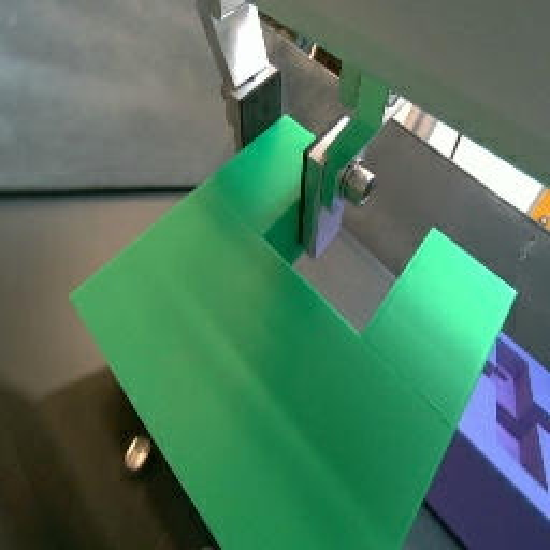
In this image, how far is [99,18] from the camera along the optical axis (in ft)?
1.063

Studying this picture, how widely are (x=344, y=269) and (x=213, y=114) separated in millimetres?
231

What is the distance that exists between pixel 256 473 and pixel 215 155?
1.265 feet

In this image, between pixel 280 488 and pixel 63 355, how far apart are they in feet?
0.535

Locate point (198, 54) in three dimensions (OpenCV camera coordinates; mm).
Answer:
(-90, -213, 429)

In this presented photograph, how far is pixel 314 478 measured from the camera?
3.16 inches

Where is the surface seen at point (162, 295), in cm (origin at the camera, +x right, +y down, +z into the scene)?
(-3.3, 0.5, 10.3)

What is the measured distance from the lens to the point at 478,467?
21.2 centimetres

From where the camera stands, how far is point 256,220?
4.58 inches

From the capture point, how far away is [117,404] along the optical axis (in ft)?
0.579

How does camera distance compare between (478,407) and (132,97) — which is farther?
(132,97)

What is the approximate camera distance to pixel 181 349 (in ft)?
0.312

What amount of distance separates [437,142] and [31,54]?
0.570 metres

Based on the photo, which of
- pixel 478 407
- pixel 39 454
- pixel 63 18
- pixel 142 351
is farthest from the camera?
pixel 63 18

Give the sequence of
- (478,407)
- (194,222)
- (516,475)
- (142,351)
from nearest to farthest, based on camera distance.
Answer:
(142,351), (194,222), (516,475), (478,407)

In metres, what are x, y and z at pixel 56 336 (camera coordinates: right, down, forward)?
(-0.125, 0.027, 0.196)

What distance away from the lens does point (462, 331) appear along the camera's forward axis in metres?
0.097

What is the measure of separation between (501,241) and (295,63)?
15.38 inches

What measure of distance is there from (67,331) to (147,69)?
9.88 inches

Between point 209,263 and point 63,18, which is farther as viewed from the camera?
point 63,18

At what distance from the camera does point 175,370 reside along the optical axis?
0.092 meters

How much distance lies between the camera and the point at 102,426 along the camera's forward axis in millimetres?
166
